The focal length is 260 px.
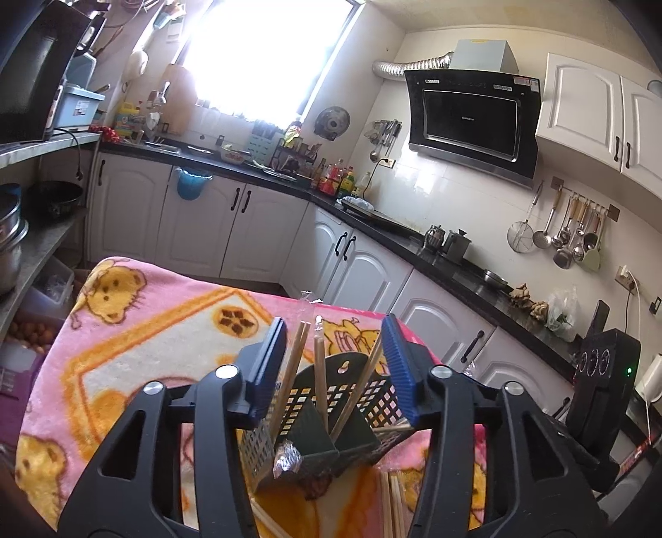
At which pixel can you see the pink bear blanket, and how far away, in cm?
(123, 331), 28.9 cm

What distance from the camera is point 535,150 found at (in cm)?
84.7

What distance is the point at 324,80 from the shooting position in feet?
5.48

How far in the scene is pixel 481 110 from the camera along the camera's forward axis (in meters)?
1.01

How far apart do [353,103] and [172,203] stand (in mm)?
1662

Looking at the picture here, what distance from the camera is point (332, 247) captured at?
1326mm

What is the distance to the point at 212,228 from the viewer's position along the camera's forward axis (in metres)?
1.26

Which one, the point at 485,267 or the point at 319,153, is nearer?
the point at 485,267

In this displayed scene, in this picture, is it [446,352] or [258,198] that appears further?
[258,198]

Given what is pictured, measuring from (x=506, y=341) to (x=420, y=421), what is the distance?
30.86 inches

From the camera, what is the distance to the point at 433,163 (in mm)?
1504

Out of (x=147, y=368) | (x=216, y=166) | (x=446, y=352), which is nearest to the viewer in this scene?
(x=147, y=368)

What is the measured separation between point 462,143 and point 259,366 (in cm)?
157.8

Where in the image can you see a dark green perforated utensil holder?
(308, 404)

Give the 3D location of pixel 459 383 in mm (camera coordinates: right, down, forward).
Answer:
(44, 41, 73)

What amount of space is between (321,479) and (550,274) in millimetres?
1298

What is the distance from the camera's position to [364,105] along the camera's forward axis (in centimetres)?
193.4

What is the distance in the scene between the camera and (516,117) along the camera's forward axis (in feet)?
2.79

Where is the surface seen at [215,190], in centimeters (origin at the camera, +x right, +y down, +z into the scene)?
(-58.5, -37.2, 117.4)
